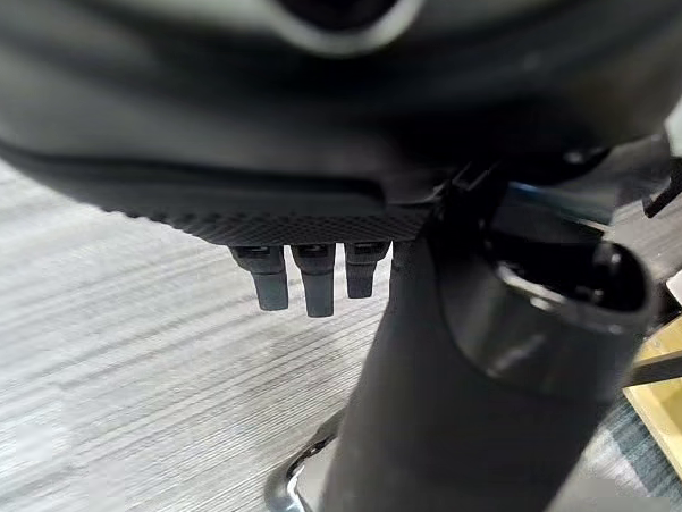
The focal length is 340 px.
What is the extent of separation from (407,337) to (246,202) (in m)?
0.041

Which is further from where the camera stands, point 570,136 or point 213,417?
point 213,417

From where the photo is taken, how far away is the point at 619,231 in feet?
2.239

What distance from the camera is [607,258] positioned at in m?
0.060

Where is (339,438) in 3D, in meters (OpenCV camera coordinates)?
(0.000, 0.050, 0.092)

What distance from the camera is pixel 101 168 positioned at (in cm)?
5.8

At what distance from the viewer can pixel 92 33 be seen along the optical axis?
0.044m

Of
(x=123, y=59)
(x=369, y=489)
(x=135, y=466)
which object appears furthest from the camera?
(x=135, y=466)

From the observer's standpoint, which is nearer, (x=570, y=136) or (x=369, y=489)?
(x=570, y=136)

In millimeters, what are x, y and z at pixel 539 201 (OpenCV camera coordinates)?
(36, -10, 62)

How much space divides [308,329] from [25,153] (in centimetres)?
50.0

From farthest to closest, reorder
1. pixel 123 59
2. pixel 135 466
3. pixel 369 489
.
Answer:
pixel 135 466 → pixel 369 489 → pixel 123 59

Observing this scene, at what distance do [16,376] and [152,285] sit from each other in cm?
20.5

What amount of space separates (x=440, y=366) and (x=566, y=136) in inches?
1.72

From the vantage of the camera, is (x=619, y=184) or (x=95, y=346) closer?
(x=619, y=184)

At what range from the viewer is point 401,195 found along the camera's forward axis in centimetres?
6.9

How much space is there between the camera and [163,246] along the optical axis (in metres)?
0.557

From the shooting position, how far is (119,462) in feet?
1.519

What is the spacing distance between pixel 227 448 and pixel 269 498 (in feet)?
0.292

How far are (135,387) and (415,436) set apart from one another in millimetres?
545

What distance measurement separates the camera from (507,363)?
2.09 inches

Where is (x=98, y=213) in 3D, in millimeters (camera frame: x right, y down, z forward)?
(-377, -64, 564)

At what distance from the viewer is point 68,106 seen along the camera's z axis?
2.01 inches
